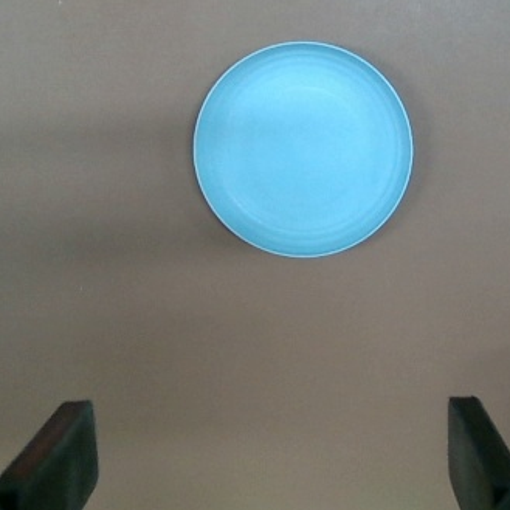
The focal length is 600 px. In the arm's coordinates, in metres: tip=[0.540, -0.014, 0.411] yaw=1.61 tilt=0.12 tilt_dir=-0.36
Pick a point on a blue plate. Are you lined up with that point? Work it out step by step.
Blue plate: at (301, 140)
Where the gripper would land: (318, 153)
Offset right in the picture ≈ -0.016 m
Offset up in the picture ≈ 0.013 m
Picture right, in the arm's axes = (cos(yaw), sin(yaw)) = (cos(1.61), sin(1.61)) = (-0.039, 0.999)
Picture up, in the arm's axes = (-sin(yaw), cos(yaw)) = (-0.999, -0.039)
Move = offset right × picture right + offset up × picture up = -0.016 × (-0.039, 0.999) + 0.013 × (-0.999, -0.039) = (-0.012, -0.016) m
New position = tip + move = (0.540, -0.014) + (-0.012, -0.016) = (0.528, -0.030) m
Length of the move = √((-0.012)² + (-0.016)²) = 0.02000 m
Lined up (within 0.02 m)? 0.02000 ≥ 0.02, so no
